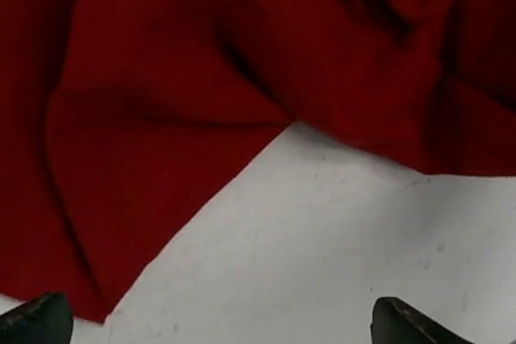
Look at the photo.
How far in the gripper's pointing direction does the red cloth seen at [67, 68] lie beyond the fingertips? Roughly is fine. Something like 0.09 m.
